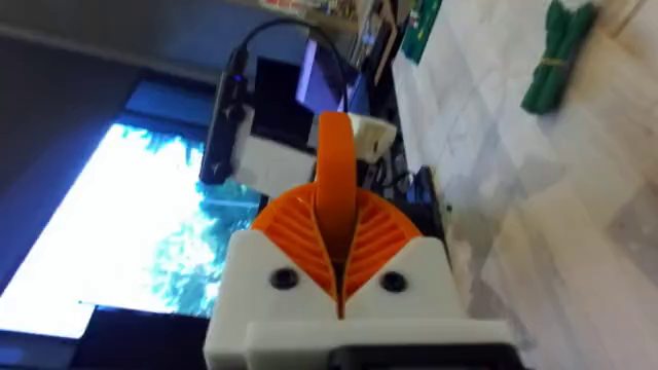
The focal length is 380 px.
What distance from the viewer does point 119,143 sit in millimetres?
2979

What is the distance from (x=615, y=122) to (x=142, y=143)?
330.0 centimetres

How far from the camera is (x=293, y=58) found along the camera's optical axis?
3102 millimetres

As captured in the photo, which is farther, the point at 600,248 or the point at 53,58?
the point at 53,58

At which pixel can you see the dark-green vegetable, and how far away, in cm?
(557, 56), 32.7 cm

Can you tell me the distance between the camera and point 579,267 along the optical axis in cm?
28.0

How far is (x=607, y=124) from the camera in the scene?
0.28 metres

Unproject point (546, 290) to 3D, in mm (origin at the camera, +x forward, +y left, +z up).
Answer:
(307, -174, -91)

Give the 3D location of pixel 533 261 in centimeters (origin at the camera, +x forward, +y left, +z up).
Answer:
(32.9, -17.4, -7.2)

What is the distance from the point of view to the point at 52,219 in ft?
8.04

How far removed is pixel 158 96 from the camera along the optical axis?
3.48 meters

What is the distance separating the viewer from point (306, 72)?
3.932 ft

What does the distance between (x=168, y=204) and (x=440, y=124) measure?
267.1cm

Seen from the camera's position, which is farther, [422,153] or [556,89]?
[422,153]

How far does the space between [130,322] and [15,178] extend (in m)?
1.51

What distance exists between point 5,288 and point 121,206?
2.578 ft

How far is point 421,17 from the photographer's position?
0.74 m

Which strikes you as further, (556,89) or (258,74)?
(258,74)
